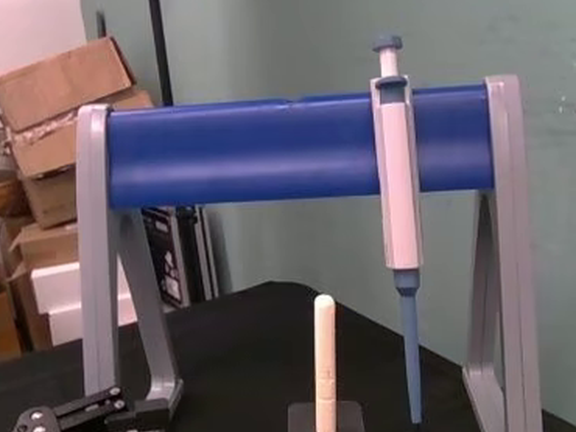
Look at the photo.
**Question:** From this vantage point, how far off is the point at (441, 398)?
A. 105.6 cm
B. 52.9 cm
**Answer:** B

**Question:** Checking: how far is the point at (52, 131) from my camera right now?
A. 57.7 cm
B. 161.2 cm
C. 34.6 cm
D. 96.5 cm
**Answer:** B

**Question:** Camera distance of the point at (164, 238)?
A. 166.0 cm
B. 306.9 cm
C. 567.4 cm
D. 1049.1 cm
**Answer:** A

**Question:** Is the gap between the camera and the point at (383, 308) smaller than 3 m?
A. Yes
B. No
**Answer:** A

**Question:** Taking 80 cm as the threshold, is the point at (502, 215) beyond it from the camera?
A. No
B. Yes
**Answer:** A

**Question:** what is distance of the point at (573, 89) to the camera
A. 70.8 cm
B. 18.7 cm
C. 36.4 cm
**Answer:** A

